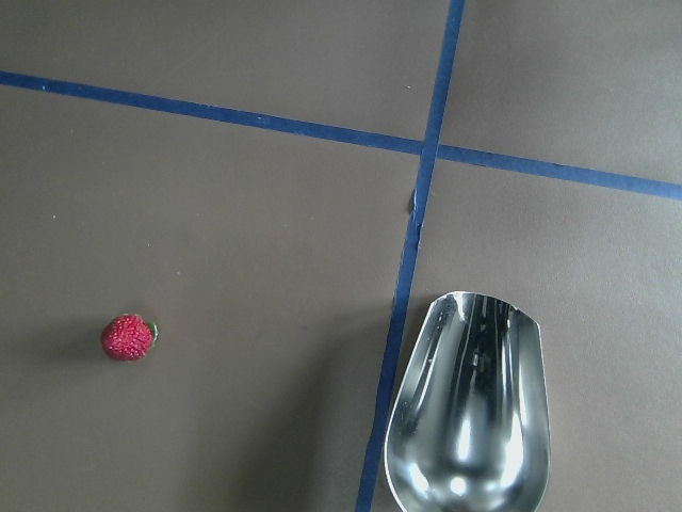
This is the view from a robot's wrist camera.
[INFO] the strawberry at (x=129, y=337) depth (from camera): 32.5 centimeters.
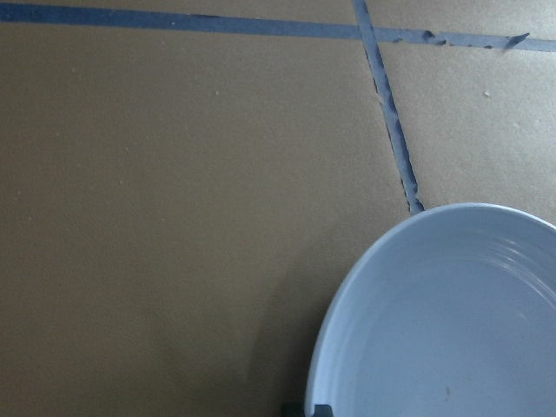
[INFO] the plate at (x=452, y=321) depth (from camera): 20.2 centimeters.
